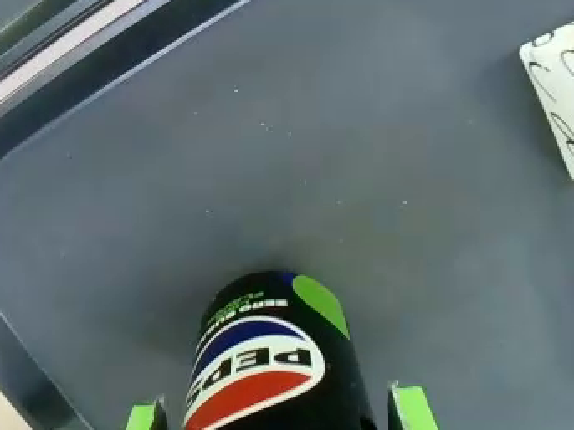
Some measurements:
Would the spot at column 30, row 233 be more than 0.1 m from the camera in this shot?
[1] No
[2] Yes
2
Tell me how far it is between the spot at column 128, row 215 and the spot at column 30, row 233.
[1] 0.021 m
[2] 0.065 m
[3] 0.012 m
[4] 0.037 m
4
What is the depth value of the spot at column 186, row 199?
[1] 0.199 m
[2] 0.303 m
1
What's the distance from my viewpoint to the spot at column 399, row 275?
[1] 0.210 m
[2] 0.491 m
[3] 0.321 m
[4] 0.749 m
1
